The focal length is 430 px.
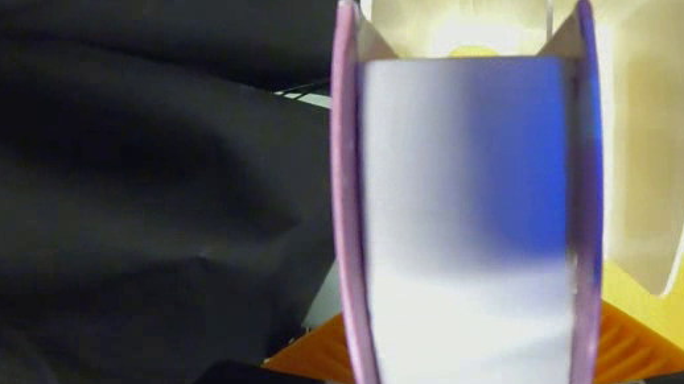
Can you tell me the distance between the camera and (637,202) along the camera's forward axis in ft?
0.808

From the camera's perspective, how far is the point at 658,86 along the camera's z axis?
0.201 metres

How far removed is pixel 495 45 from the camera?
12.57 inches

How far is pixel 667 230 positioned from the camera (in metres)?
0.198

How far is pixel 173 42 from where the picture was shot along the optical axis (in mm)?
394

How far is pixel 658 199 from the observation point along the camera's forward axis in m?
0.212

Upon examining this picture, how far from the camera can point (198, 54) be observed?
1.456ft

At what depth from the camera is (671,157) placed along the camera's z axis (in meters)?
0.192
